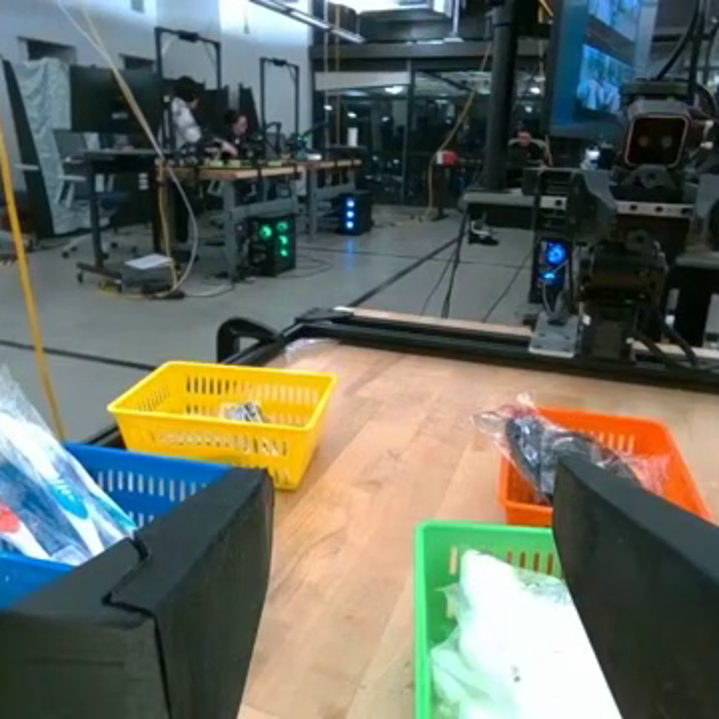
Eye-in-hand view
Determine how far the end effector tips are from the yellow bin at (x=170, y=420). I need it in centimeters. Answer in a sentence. From the fingertips, the distance to the yellow bin at (x=170, y=420) comes to 37.6cm.
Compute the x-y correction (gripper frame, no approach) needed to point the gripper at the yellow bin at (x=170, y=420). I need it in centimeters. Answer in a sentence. The in-plane displacement from the gripper axis to the yellow bin at (x=170, y=420) amounts to 13.9cm left and 13.7cm down.
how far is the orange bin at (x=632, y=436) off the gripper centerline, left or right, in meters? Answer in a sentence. To line the gripper up with the orange bin at (x=632, y=436), it needs to move 0.189m right.
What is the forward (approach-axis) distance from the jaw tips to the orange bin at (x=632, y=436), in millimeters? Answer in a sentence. The remaining forward travel before the fingers are even with the orange bin at (x=632, y=436) is 319mm.
